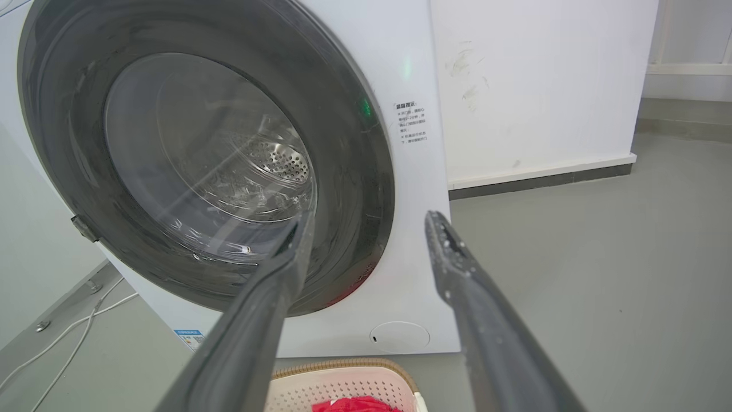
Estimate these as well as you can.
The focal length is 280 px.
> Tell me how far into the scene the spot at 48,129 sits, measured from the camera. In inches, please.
It's roughly 13.9 in from the lens.
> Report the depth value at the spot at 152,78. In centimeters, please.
Roughly 34.0 cm.
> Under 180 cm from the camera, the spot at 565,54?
Yes.
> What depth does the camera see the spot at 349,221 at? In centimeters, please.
That's 35.6 cm.
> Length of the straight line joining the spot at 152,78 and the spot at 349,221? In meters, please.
Roughly 0.299 m in a straight line.
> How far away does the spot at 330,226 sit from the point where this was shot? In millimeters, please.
It's roughly 375 mm from the lens.
